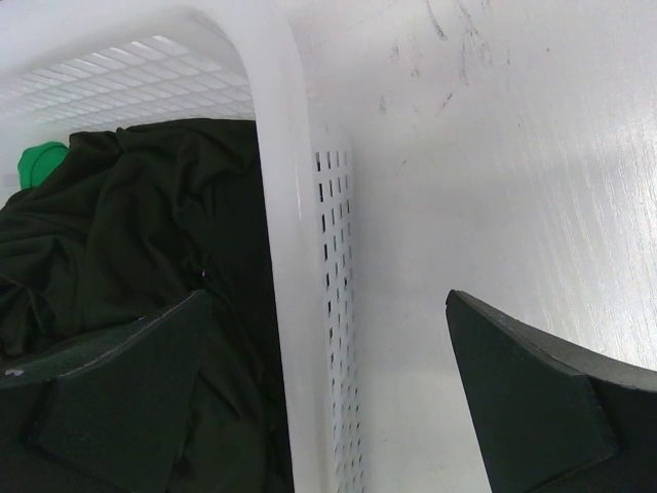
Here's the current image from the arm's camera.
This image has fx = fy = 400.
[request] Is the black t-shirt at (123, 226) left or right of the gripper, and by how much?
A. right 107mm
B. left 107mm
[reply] B
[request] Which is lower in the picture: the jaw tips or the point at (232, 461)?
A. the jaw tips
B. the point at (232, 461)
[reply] B
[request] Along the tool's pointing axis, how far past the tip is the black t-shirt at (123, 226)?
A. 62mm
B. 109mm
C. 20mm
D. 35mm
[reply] A
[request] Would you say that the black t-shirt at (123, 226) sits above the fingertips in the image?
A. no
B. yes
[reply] B
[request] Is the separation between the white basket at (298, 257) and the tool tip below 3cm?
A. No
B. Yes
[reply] A
